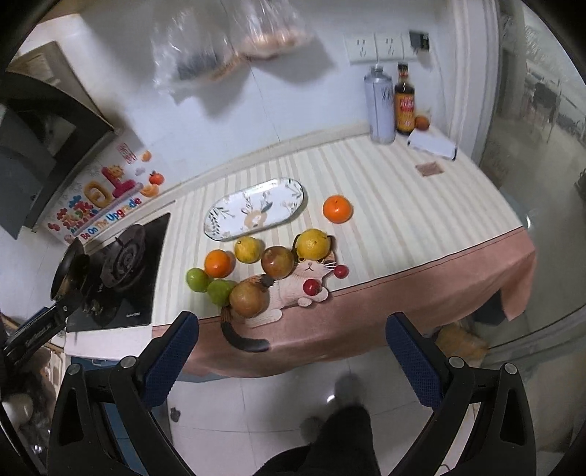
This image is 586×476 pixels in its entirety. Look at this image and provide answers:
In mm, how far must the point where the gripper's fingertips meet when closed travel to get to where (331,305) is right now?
293

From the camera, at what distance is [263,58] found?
394 mm

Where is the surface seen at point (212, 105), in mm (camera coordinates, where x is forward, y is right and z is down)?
(514, -221, -402)

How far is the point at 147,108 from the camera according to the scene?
17.95 inches

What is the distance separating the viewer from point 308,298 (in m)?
0.424

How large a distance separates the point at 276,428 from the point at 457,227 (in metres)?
1.166

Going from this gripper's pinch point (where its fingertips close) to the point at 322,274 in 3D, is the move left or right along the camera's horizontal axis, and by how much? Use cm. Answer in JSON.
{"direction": "right", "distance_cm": 6.0}

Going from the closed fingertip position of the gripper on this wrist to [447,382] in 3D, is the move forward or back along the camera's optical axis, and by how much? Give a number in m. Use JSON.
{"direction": "back", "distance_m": 0.074}

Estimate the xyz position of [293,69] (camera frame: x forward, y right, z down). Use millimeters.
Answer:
(463, 6, -480)

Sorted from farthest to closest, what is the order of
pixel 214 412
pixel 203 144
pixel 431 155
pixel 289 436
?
pixel 214 412, pixel 289 436, pixel 203 144, pixel 431 155

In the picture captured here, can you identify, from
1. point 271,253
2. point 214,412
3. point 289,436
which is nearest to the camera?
point 271,253

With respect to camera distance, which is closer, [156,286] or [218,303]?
[218,303]

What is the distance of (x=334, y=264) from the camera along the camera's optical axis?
0.447m

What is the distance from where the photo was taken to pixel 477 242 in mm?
369

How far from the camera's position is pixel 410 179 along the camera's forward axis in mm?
508

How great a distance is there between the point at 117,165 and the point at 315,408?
1.329 meters

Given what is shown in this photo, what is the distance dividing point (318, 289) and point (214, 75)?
54.6 cm

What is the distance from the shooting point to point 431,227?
42.3 centimetres

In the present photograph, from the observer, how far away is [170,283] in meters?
0.542

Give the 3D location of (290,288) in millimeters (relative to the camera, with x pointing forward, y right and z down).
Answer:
(446, -3, 79)

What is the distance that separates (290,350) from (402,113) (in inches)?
27.82

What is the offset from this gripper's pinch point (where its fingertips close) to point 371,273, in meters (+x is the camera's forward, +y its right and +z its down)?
(0.285, 0.152, 0.011)

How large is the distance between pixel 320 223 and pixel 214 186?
0.410 m

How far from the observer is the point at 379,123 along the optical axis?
0.546 meters

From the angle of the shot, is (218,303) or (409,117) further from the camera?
(409,117)

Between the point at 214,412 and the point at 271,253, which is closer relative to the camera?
the point at 271,253

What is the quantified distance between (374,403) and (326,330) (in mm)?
822
